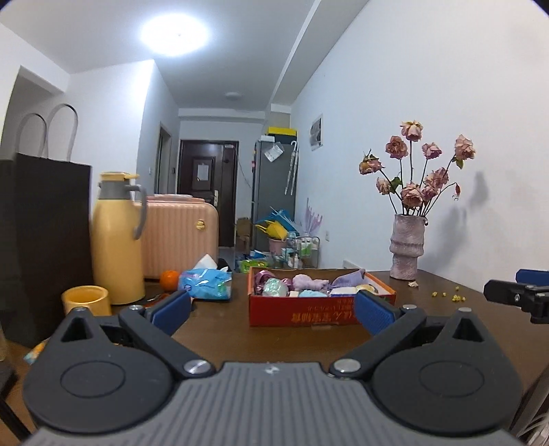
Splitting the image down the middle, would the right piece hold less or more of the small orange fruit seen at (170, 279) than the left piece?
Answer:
less
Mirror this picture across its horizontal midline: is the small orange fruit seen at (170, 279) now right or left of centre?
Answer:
left
